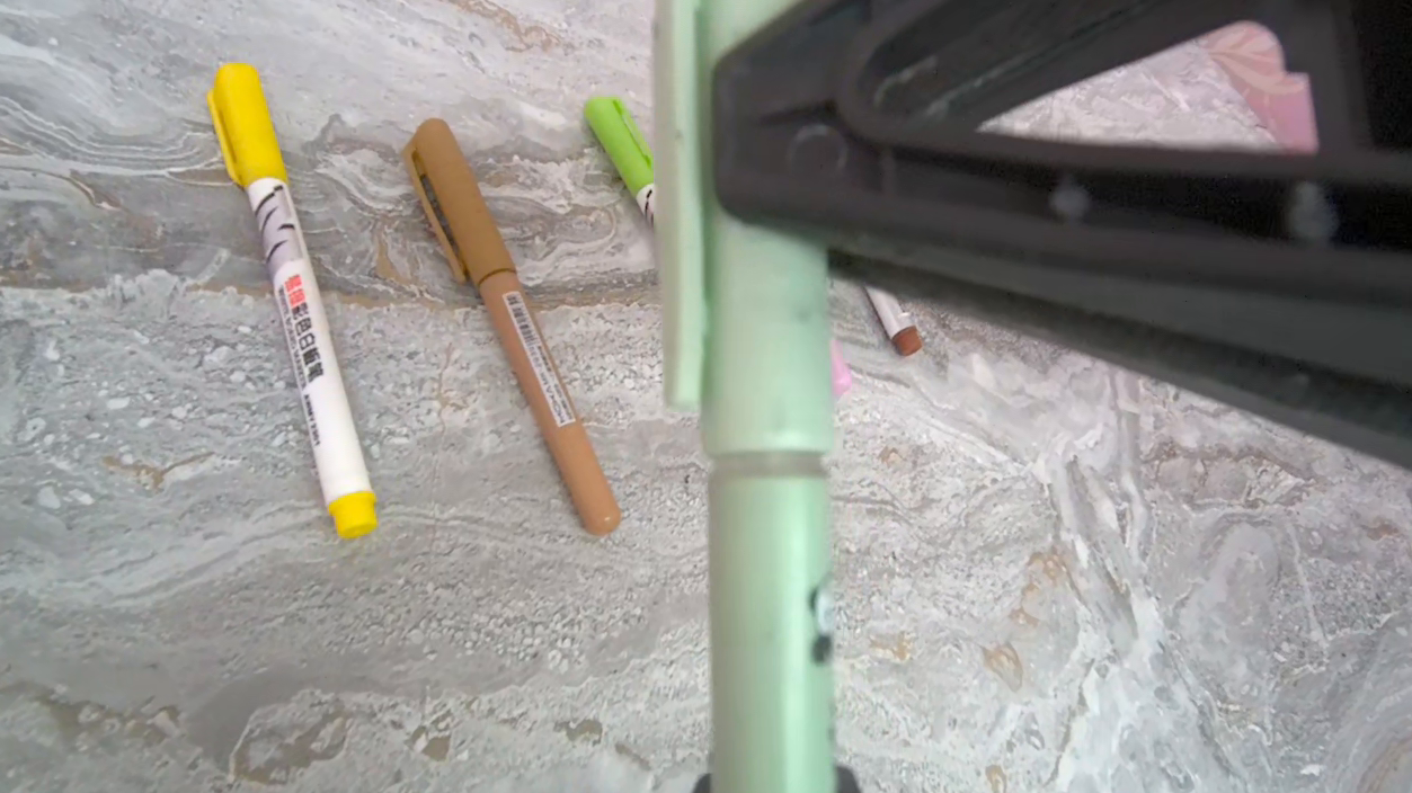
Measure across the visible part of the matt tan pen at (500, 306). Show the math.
True size ≈ 13.6 cm
Opposite edges: (419, 128), (605, 535)
Apparent size = √((605 − 419)² + (535 − 128)²) = 447 px
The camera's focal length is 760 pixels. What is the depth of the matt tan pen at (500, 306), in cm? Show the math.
Depth = focal length × true size ÷ apparent size = 760 × 13.6 ÷ 447 = 23.1 cm
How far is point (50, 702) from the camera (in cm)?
15.4
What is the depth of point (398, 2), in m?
0.277
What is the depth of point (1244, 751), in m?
0.276
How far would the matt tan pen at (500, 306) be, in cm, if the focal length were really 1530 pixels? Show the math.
Depth = focal length × true size ÷ apparent size = 1530 × 13.6 ÷ 447 = 46.6 cm
